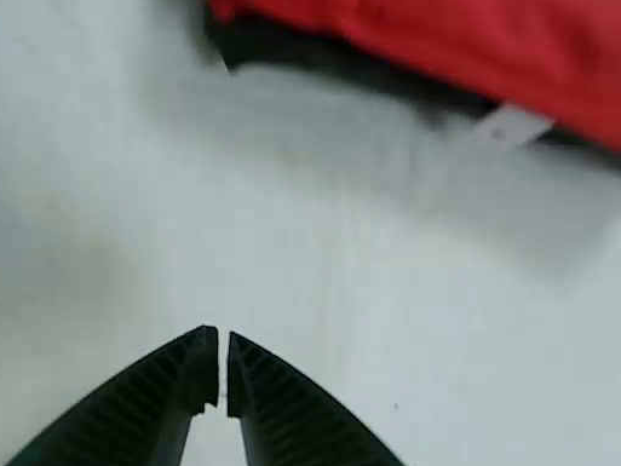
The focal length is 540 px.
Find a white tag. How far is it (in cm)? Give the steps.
Pixel: (509, 127)
Opposite edges: (481, 118), (539, 137)
Span in pixels = sqrt((539 - 481)^2 + (137 - 118)^2) = 61 px
True span: about 1.8 cm
Distance = focal length * true span / span in pixels = 540 * 1.8 / 61 = 15.9 cm
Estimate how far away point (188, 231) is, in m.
0.168
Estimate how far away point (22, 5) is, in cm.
15.9
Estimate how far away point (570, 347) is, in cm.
18.7
